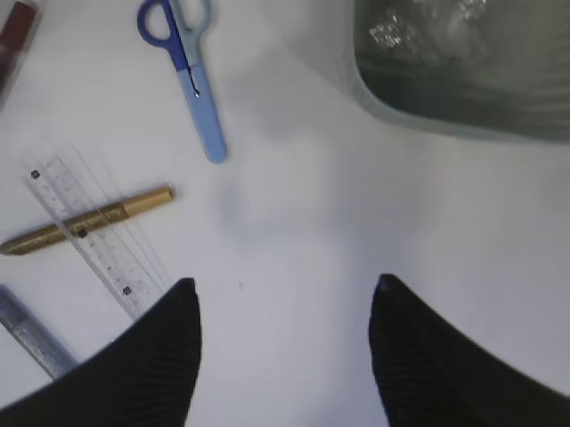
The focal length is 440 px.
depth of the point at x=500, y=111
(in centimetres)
Approx. 31.0 cm

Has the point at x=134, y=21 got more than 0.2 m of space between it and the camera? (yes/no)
Yes

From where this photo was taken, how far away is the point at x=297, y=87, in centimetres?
Approx. 31.6 cm

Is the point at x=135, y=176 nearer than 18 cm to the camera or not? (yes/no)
No

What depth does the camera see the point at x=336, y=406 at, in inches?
Approx. 12.7 in

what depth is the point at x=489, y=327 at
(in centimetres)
Approx. 31.9 cm

